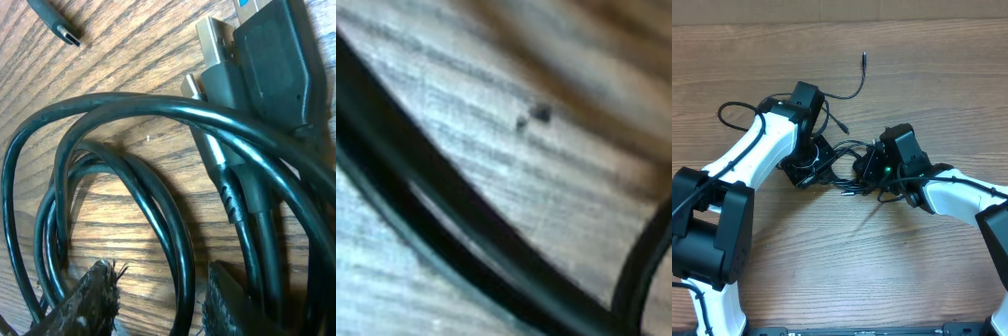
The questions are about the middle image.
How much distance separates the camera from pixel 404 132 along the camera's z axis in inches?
3.91

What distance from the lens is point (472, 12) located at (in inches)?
3.66

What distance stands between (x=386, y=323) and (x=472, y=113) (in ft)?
0.14

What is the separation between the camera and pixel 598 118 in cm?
10.1

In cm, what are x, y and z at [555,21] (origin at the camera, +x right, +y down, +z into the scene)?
(0.7, -1.8, 9.3)

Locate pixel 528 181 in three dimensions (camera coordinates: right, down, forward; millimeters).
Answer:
(4, 2, 108)

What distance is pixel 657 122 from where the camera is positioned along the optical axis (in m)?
0.10

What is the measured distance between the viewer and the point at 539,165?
0.348 feet

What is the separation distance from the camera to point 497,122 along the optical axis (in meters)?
0.10

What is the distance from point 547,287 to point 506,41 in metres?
0.03

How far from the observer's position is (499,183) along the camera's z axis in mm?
108

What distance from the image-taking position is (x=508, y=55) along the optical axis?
96 millimetres

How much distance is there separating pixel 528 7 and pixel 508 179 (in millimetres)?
26

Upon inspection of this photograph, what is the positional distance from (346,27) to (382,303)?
47 mm

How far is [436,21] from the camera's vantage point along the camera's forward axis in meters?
0.09

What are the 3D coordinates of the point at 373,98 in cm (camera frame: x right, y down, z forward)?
(-1.5, -0.8, 9.7)
